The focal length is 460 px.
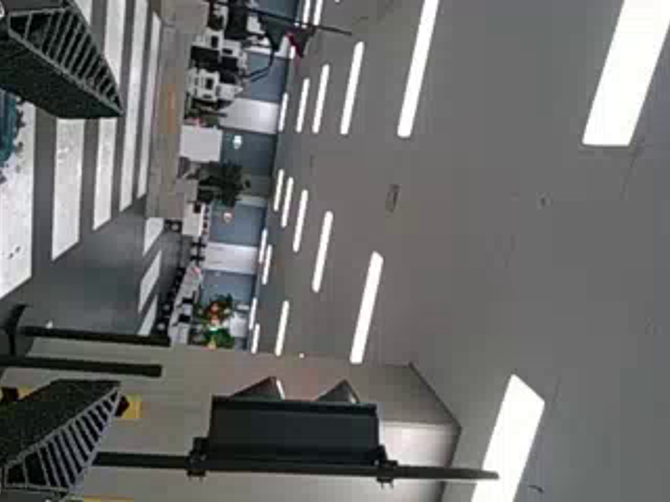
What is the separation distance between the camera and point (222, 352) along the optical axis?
321.4 centimetres

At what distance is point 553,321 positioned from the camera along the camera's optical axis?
2.225 meters

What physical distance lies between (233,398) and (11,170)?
1.687m

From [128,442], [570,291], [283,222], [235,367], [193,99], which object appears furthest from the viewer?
[283,222]

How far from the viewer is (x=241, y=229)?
15.130 m

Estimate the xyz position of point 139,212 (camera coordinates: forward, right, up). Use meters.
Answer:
(5.869, -2.629, 0.520)

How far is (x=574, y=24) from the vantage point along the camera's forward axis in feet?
7.681

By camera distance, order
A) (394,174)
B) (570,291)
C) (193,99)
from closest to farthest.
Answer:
(570,291) < (394,174) < (193,99)

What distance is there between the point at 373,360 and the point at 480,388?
5.665 feet

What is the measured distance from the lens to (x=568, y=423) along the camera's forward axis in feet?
6.734

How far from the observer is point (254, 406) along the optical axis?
1.856 meters

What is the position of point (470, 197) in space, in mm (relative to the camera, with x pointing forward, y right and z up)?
(3117, 890, 356)

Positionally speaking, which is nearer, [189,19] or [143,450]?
[143,450]

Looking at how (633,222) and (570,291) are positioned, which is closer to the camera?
(633,222)

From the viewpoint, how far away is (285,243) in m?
10.442

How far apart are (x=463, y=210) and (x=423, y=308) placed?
32.85 inches

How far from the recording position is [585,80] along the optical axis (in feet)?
7.310

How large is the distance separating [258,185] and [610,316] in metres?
13.829

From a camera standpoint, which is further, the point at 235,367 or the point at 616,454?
the point at 235,367

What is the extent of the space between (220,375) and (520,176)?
7.165 ft

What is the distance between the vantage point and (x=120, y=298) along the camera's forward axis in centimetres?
529.8

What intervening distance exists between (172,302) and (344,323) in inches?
226.07

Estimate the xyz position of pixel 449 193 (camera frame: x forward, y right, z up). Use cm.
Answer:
(340.0, 82.1, 42.1)
